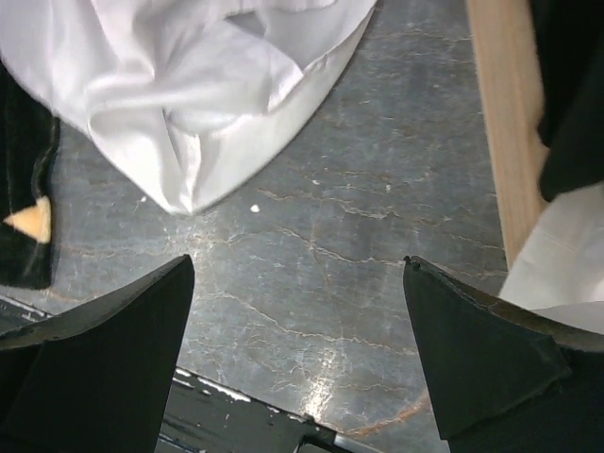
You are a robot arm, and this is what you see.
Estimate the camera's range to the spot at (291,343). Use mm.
about 306 millimetres
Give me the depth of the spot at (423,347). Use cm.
about 12.7 centimetres
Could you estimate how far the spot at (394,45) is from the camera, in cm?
about 30.2 centimetres
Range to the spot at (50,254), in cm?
about 32.1 centimetres
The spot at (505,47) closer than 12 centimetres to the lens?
no
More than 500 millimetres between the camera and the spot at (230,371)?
no
